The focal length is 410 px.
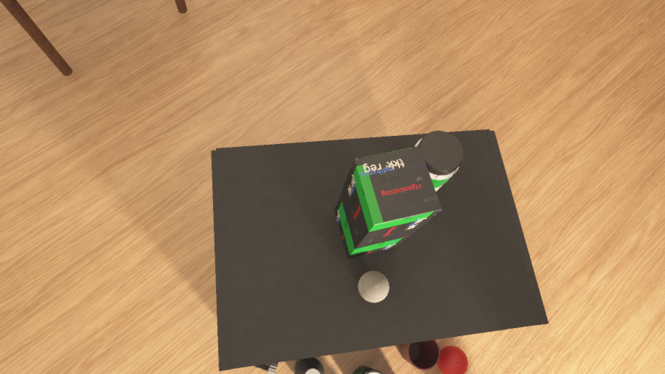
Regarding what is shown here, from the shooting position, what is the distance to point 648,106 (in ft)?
4.424

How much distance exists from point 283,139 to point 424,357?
67.4 centimetres

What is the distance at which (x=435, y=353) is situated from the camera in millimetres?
936

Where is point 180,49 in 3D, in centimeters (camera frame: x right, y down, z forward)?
(-45.3, -41.1, 123.5)

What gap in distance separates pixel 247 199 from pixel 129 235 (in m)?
0.578

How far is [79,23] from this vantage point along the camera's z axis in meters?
1.229

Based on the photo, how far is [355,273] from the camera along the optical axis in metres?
0.598

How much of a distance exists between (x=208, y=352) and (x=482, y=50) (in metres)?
1.207

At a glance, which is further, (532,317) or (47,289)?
(47,289)

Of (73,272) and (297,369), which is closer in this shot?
(297,369)

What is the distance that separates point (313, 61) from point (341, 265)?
83.8 centimetres

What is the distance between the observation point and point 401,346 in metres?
1.007

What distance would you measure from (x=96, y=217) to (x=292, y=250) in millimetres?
698

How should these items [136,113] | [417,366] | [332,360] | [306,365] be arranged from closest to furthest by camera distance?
[306,365] → [417,366] → [332,360] → [136,113]

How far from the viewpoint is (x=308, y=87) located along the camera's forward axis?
1237 mm

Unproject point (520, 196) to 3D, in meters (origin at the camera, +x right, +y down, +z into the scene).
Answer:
(0.541, 0.027, 1.190)

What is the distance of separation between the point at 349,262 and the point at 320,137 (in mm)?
638

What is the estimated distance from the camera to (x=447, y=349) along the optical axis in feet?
3.215

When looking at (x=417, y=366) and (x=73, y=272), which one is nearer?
(x=417, y=366)

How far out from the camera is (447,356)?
0.965 metres

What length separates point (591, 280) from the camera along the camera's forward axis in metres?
1.126

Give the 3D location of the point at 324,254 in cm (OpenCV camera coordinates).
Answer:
(-1.1, 9.8, 60.2)

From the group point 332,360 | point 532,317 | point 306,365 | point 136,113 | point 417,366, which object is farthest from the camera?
point 136,113
